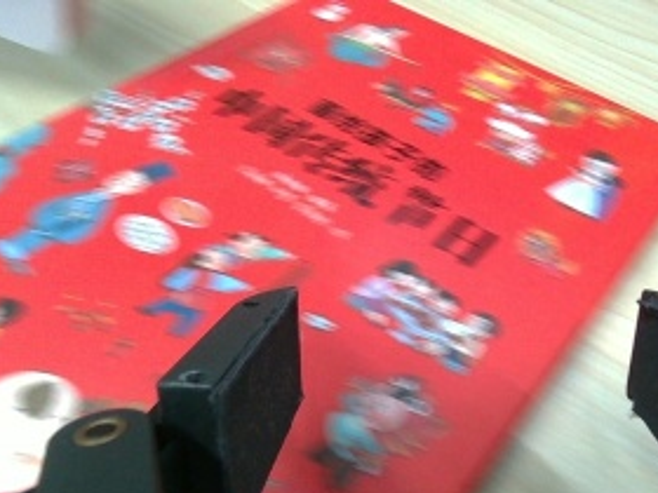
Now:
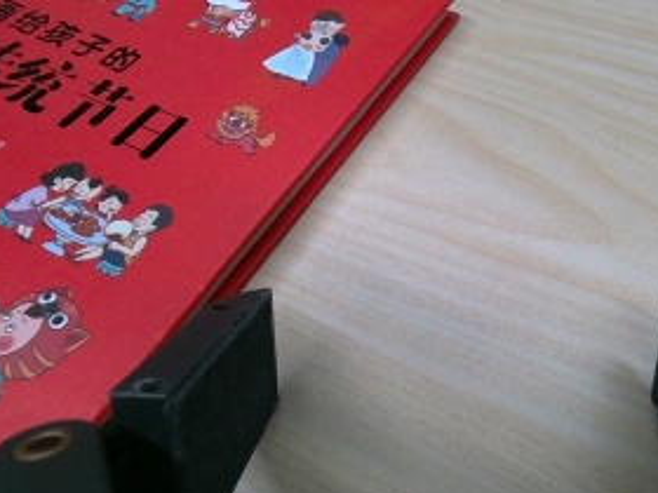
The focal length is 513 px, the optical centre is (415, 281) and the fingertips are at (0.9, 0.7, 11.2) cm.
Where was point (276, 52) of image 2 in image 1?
[561, 184]
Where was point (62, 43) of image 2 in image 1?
[378, 146]
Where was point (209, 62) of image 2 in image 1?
[505, 184]
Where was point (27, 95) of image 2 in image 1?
[358, 190]
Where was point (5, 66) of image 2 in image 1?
[337, 161]
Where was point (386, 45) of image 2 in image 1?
[655, 192]
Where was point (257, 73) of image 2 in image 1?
[547, 201]
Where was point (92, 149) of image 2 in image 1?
[420, 249]
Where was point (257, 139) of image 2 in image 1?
[557, 264]
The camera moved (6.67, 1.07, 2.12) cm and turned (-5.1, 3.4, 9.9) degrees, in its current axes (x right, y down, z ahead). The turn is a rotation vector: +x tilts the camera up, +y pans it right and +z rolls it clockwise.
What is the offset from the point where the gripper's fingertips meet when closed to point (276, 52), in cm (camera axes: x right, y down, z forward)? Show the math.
Same point in image 1: (561, 184)
Lens distortion: small
Without the rotation = (561, 184) rotated by (5.1, -3.4, -9.9) degrees = (509, 116)
Shift in x = 509 - 276 = 233 px
Pixels from centre = 509 - 415 = 94 px
Depth = (focal length × move right - pixels from centre × move ahead) / shift = (513 × 6.67 - 94 × 2.12) / 233 = (3421.71 - 199.28) / 233 = 3222.43 / 233 = 13.8 cm
Right of the camera = (x - centre x) × depth / focal length = (276 - 415) × 13.8 / 513 = -3.7 cm
Down from the camera = (y - centre y) × depth / focal length = (52 - 281) × 13.8 / 513 = -6.2 cm
Offset = (right, down, depth) - fingertips = (-3.7, -6.2, 13.8) - (0.9, 0.7, 11.2) = (-4.6, -6.9, 2.6) cm
Between the fingers? no
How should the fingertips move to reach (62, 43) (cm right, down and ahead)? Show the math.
Same point in image 1: (378, 146)
Lens distortion: small
Without the rotation = (378, 146) rotated by (5.1, -3.4, -9.9) degrees = (318, 106)
Shift in x = 318 - 62 = 256 px
Pixels from centre = 318 - 415 = -97 px
Depth = (focal length × move right - pixels from centre × move ahead) / shift = (513 × 6.67 - (-97) × 2.12) / 256 = (3421.71 - (-205.64)) / 256 = 3627.35 / 256 = 14.2 cm
Right of the camera ≈ -9.9 cm
Down from the camera ≈ -6.7 cm
Offset = (right, down, depth) - fingertips = (-9.9, -6.7, 14.2) - (0.9, 0.7, 11.2) = (-10.8, -7.4, 3.0) cm
Between the fingers? no
